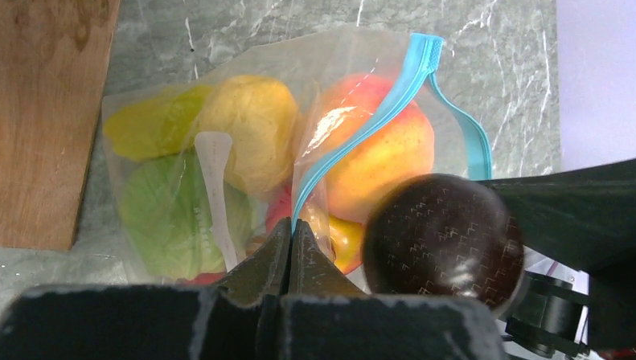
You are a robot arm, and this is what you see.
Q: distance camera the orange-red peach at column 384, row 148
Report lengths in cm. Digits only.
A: 16.1
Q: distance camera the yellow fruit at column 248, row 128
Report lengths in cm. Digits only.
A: 19.7
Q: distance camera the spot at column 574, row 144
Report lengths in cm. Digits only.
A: 61.4
